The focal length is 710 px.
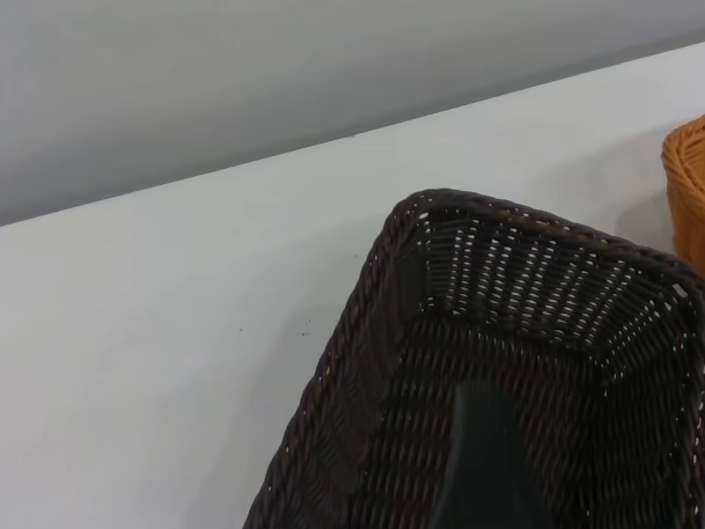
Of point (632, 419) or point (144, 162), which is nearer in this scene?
point (632, 419)

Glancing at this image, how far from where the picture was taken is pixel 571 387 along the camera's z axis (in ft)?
1.66

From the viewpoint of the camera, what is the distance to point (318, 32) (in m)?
0.64

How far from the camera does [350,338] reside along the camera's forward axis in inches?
16.93

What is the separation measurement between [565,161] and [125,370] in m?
0.41

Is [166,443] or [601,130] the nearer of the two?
[166,443]

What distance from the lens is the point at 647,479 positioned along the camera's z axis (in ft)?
1.33

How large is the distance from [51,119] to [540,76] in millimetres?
490

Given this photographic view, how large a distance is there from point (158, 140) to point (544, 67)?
16.14 inches

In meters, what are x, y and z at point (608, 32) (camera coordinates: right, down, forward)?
(0.270, -0.245, 0.756)

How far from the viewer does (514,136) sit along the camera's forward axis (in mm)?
663

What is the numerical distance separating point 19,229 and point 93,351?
0.470 feet

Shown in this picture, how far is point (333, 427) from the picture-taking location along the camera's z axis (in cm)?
42.3

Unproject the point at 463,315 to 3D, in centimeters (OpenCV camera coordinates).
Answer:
(8.5, 3.9, 53.9)

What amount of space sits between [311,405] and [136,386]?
170 millimetres

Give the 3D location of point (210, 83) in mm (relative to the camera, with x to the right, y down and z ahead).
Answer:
(-127, -161, 640)

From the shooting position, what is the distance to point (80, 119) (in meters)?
0.63

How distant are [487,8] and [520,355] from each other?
0.35 m

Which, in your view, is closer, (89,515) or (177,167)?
(89,515)

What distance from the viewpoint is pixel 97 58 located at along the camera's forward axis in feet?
1.92

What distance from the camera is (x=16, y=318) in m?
0.54
